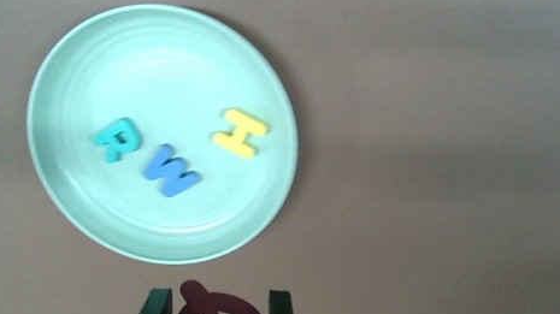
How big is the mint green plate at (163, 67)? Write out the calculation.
Physical size ≈ 20.0 cm
Opposite edges: (28, 134), (296, 134)
Size in the image = 296 − 28 = 268 px
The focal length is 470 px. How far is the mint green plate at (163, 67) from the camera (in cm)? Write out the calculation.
Distance from the camera = focal length × physical size ÷ size in the image = 470 × 20.0 ÷ 268 = 35.1 cm
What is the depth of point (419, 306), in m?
0.398
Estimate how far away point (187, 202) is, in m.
0.378
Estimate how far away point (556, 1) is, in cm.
30.7
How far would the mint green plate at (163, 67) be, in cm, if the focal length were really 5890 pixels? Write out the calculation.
Distance from the camera = focal length × physical size ÷ size in the image = 5890 × 20.0 ÷ 268 = 439.6 cm
